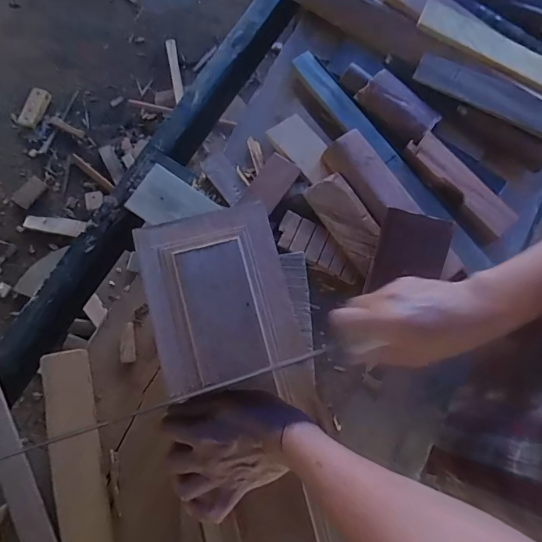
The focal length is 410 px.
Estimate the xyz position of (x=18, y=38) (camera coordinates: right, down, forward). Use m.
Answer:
(-0.826, -0.759, 1.346)

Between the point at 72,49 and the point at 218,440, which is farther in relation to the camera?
the point at 72,49

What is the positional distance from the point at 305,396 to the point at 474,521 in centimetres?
19.1

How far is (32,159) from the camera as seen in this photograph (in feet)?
4.16

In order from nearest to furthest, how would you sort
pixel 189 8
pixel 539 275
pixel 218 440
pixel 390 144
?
pixel 539 275
pixel 218 440
pixel 390 144
pixel 189 8

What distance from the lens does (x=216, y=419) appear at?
36.5 centimetres

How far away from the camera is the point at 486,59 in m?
0.54

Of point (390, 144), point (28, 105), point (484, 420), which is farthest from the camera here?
point (28, 105)

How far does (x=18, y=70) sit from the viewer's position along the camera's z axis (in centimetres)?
131.8

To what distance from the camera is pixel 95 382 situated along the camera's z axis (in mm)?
482

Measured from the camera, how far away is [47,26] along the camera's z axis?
1360 mm

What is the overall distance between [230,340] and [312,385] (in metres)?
0.10

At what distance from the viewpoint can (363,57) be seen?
1.909 feet

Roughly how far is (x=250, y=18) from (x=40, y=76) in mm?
1035

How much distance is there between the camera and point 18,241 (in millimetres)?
1200

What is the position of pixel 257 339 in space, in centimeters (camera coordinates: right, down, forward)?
(-1.4, 6.8, 41.0)

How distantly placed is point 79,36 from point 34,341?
126.3 centimetres

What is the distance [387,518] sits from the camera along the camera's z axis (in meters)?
0.26

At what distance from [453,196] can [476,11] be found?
0.28 m

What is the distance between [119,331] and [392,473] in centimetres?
34.7

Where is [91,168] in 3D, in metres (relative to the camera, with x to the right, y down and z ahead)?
(-0.547, -0.314, 1.257)

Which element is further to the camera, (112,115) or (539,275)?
(112,115)

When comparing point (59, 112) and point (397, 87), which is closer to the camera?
point (397, 87)
